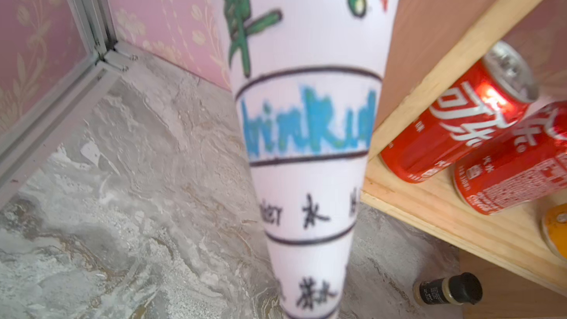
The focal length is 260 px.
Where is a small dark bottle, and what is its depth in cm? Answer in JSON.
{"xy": [459, 288], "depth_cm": 38.7}
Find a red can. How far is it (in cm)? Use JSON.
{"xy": [487, 101], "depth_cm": 17.2}
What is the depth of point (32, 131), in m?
0.36
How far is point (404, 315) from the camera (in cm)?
44.2
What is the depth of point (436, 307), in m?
0.47
